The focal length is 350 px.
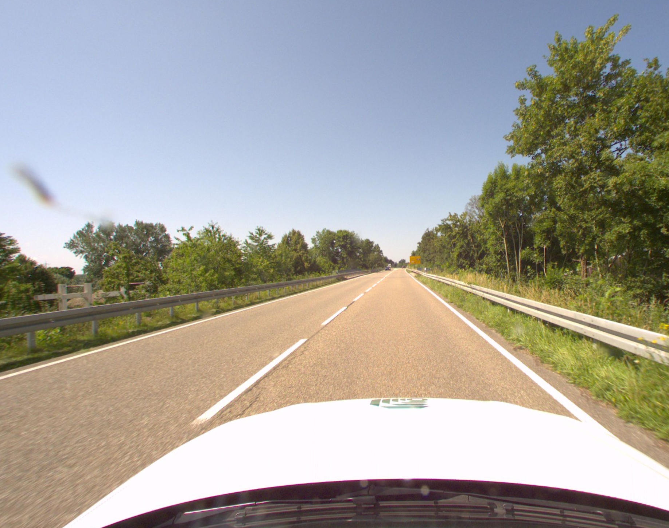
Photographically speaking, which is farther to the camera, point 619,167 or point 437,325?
point 619,167

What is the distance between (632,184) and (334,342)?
10.8m

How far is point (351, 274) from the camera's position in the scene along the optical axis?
52237mm

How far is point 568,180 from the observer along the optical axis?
1209 cm

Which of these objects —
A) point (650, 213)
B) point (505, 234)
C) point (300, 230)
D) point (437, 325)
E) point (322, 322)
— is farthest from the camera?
point (300, 230)

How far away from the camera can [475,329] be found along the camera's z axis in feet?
25.0

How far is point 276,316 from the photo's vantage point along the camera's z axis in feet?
37.9

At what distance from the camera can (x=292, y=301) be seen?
16.5 metres

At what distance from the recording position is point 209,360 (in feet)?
20.8

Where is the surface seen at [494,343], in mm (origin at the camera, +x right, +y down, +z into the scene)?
(2972, 1472, 6160)

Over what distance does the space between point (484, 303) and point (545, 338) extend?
497 cm

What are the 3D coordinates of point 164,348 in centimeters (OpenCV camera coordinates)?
(-319, 161, 748)

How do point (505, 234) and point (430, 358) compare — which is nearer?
point (430, 358)

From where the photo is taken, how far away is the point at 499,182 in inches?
838

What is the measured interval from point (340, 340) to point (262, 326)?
123 inches

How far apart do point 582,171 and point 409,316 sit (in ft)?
28.8

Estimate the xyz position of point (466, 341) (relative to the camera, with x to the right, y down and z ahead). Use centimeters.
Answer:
(262, 152, 668)

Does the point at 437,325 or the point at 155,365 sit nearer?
the point at 155,365

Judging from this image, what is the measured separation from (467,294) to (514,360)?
8456mm

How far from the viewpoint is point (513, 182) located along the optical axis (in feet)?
66.6

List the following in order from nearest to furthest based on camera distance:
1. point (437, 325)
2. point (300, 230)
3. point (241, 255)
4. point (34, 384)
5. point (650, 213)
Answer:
point (34, 384) → point (437, 325) → point (650, 213) → point (241, 255) → point (300, 230)

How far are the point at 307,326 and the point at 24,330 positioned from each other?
17.1 ft

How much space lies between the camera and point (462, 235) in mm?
33769
